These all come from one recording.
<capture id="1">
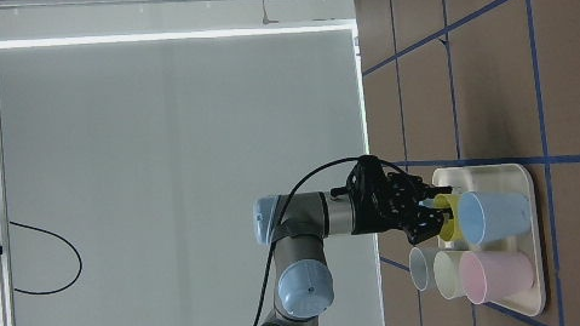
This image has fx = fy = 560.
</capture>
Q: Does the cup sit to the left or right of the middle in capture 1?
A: Right
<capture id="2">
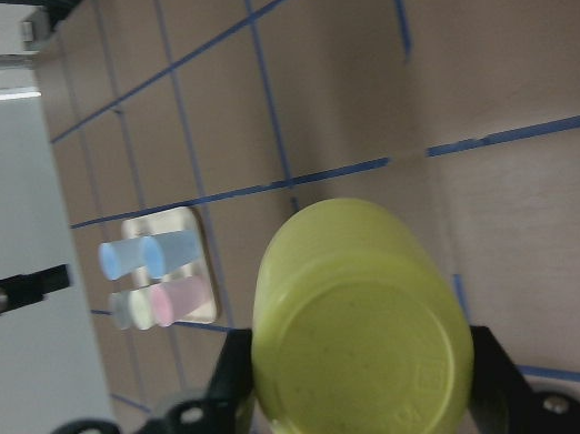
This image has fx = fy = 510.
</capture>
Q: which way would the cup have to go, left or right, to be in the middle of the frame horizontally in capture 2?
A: Right
